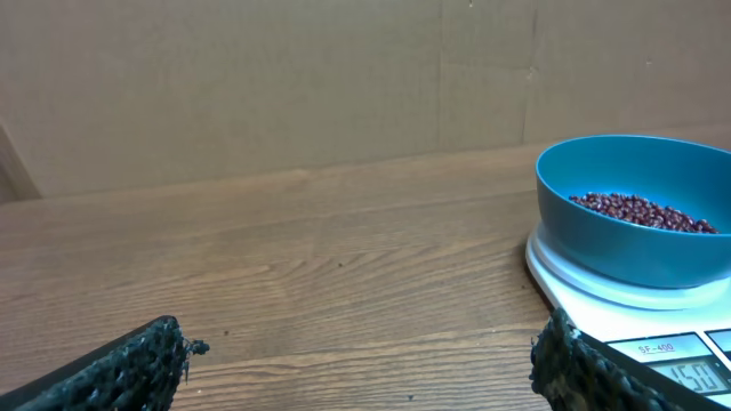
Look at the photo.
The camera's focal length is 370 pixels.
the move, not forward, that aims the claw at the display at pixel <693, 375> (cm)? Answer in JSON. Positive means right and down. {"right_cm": 20.9, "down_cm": 12.7}
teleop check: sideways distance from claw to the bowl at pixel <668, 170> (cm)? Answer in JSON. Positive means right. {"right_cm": 27.9}
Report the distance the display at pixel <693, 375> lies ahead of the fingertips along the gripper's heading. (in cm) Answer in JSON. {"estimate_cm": 9.3}
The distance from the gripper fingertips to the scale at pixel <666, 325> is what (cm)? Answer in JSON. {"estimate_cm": 27.5}
